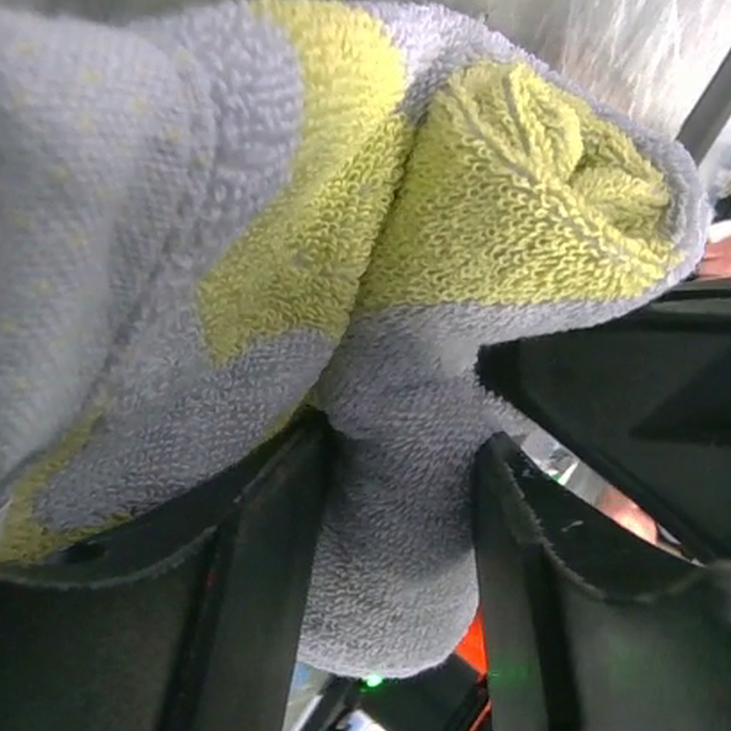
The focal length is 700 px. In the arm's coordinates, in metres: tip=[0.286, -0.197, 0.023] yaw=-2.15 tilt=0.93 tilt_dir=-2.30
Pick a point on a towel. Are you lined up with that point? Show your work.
Towel: pixel (141, 239)
Going straight down, the gripper lands at: (327, 384)
Error right in the picture ~ -0.027 m
Error up in the picture ~ 0.080 m
Picture right, in the arm's axes = (cos(yaw), sin(yaw)) = (cos(-2.15), sin(-2.15)) = (-0.547, -0.837)
Picture up, in the arm's axes = (-sin(yaw), cos(yaw)) = (0.837, -0.547)
Move = error right * picture right + error up * picture up = -0.027 * (-0.547, -0.837) + 0.080 * (0.837, -0.547) = (0.082, -0.021) m
Goal = tip + move = (0.286, -0.197) + (0.082, -0.021) = (0.368, -0.218) m
Distance to move = sqrt(0.082**2 + (-0.021)**2) = 0.085 m
Lined up (within 0.02 m)? 0.085 >= 0.02, so no
